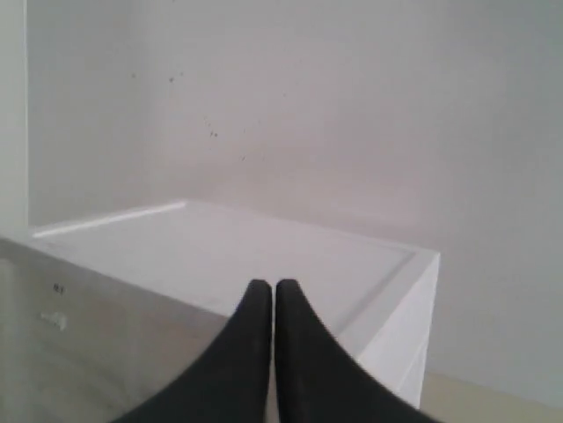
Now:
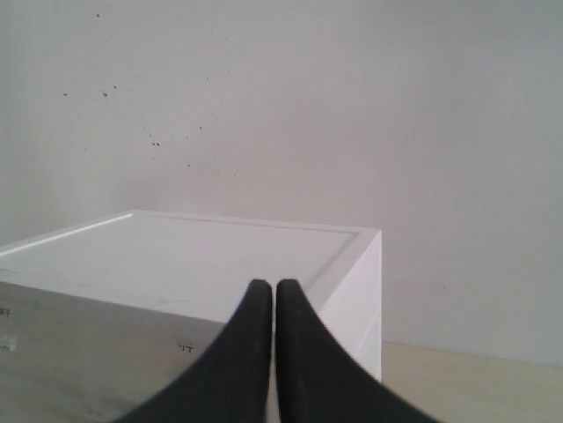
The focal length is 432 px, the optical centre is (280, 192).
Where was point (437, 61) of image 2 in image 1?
[521, 77]
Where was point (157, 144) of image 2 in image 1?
[215, 134]
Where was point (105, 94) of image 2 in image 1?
[171, 80]
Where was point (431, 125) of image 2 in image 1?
[506, 145]
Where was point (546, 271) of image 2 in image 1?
out of view
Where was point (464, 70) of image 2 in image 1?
[551, 89]
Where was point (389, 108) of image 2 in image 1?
[461, 122]
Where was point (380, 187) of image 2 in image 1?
[440, 204]
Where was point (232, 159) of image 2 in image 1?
[287, 158]
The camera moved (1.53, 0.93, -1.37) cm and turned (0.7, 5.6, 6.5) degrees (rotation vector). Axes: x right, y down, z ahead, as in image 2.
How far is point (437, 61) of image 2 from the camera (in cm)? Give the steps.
Match in image 1: (521, 77)
Lens distortion: small
With the camera's turn undone = (521, 77) rotated by (-0.7, -5.6, -6.5) degrees = (454, 65)
Disparity in x = 454 - 437 = 17 px
Pixels from centre = 454 - 280 = 174 px
Depth = (focal length · move right - pixels from centre · move ahead) / disparity = (432 · 1.53 - 174 · (-1.37)) / 17 = (660.96 - (-238.38)) / 17 = 899.34 / 17 = 52.9 cm
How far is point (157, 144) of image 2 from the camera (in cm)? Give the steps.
Match in image 1: (215, 134)
Lens distortion: small
With the camera's turn undone = (215, 134) rotated by (-0.7, -5.6, -6.5) degrees = (165, 149)
Disparity in x = 165 - 157 = 8 px, too small to triangulate
Depth by eye ≈ 67.9 cm
